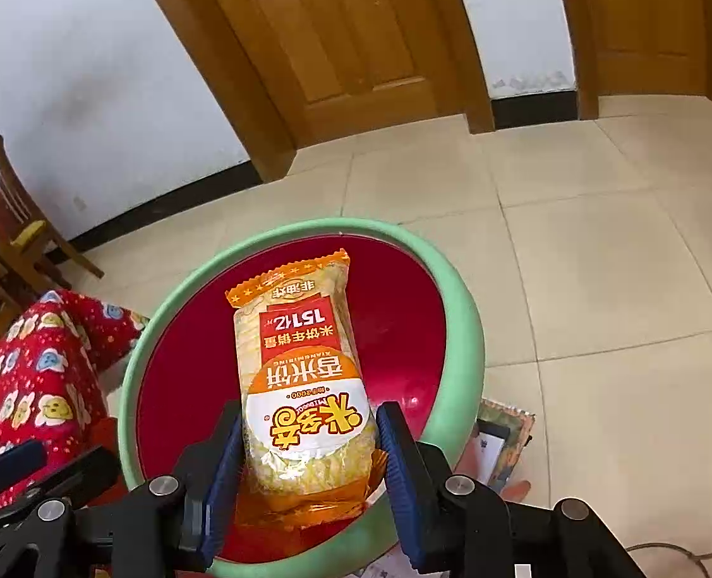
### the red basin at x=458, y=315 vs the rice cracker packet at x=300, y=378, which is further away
The red basin

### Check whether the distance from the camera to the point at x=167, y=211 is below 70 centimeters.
Nope

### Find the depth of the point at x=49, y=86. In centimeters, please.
Roughly 121.4 centimeters

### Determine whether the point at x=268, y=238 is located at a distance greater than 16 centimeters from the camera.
Yep

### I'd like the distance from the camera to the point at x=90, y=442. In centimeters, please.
Roughly 23.4 centimeters

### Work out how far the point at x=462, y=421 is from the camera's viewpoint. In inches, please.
Roughly 5.6 inches

